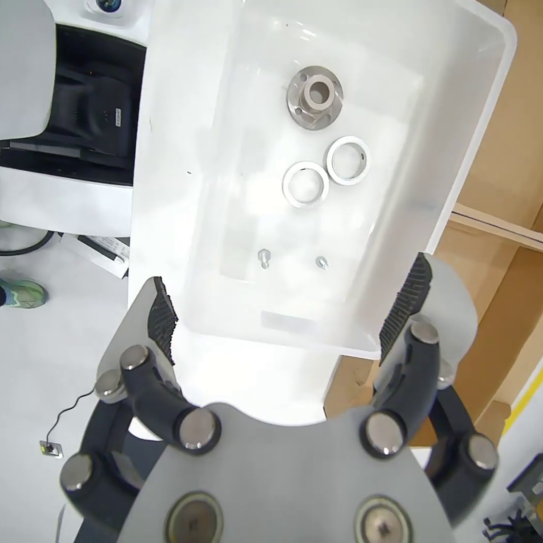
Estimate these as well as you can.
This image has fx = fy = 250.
How wide do my fingers need to spread to hold the hub at pixel <314, 97>? Report lengths in mm. Leave out the unit. 56
Guess how far the bolts at pixel <263, 256> is from the lens. Report lengths in mm. Leave out the unit. 291
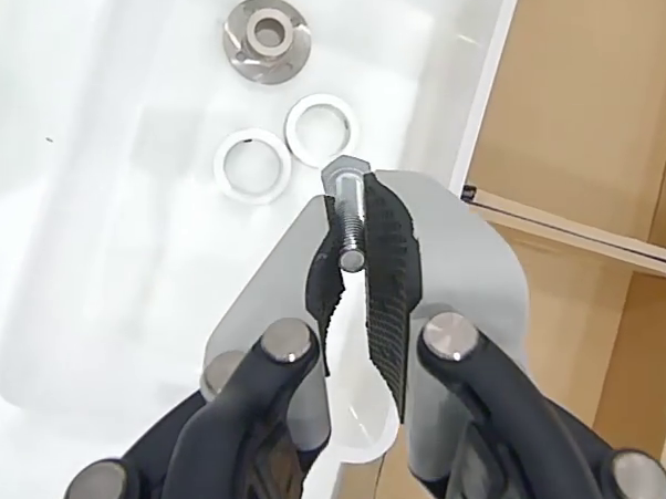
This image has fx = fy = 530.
How wide do my fingers need to spread to hold the grey flanged hub at pixel <267, 41>? Report lengths in mm. Leave out the unit. 55
Guess how far the steel bolt at pixel <345, 217> is from the lens. Report lengths in mm. Leave out the unit. 125
